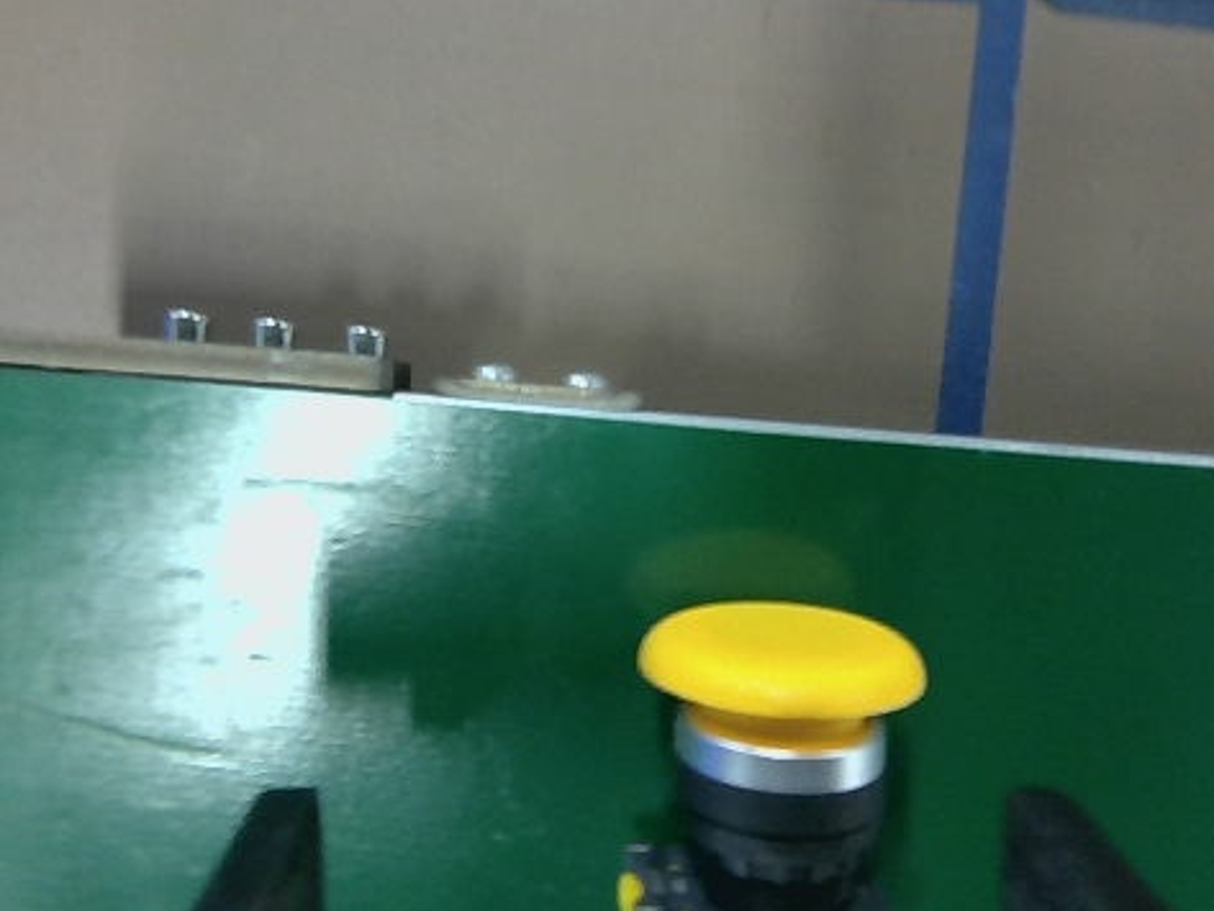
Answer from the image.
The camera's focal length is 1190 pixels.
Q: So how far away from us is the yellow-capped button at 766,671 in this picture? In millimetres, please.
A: about 175 millimetres
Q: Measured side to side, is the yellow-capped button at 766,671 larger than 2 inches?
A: no
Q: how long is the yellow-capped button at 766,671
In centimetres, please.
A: about 4.3 centimetres
